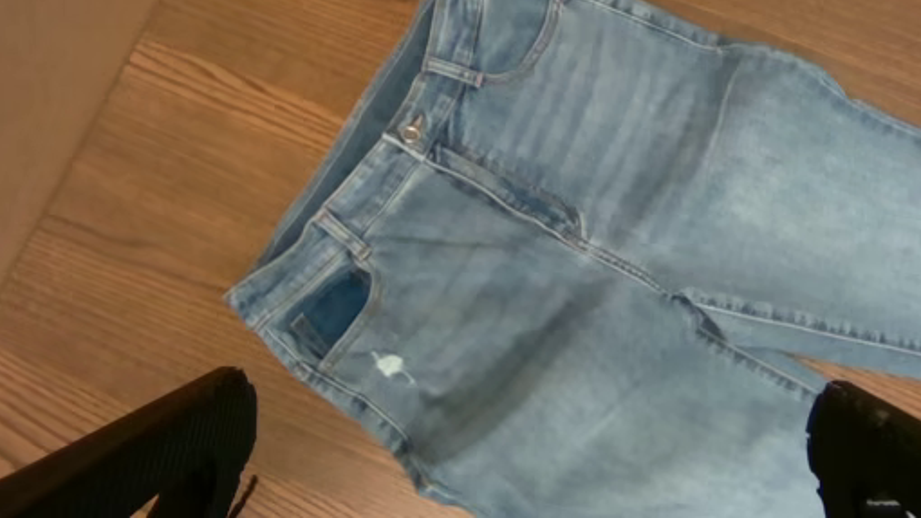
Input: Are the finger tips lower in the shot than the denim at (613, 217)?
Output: yes
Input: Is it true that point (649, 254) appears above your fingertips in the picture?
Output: yes
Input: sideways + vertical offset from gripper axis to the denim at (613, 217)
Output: 0.064 metres to the right, then 0.160 metres down
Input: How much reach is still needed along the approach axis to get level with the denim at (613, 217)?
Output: 0.360 metres
